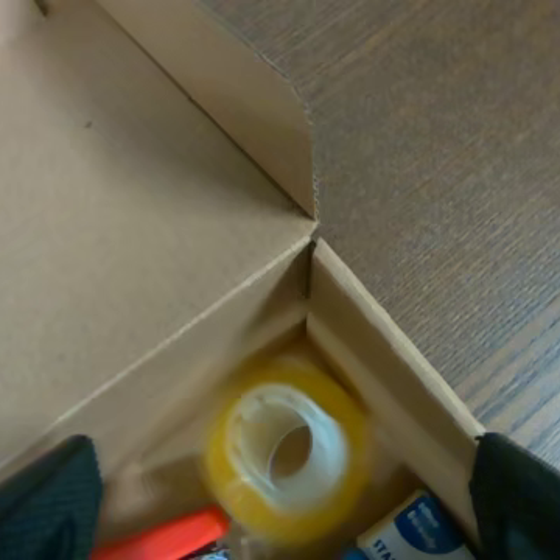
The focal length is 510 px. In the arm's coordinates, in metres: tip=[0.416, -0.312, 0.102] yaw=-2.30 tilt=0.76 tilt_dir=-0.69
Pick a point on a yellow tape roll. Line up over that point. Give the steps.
Yellow tape roll: pixel (293, 506)
Where the gripper would land: (299, 450)
Gap right in the picture ≈ -0.003 m
Gap up in the picture ≈ -0.020 m
Picture right, in the arm's axes = (cos(yaw), sin(yaw)) = (cos(-2.30), sin(-2.30)) = (-0.666, -0.746)
Picture up, in the arm's axes = (-sin(yaw), cos(yaw)) = (0.746, -0.666)
Move = gap right × picture right + gap up × picture up = -0.003 × (-0.666, -0.746) + (-0.020) × (0.746, -0.666) = (-0.013, 0.016) m
Goal = tip + move = (0.416, -0.312) + (-0.013, 0.016) = (0.403, -0.296) m
Length of the move = √((-0.013)² + 0.016²) = 0.021 m
Lined up already (within 0.02 m)? 0.021 ≥ 0.02, so no
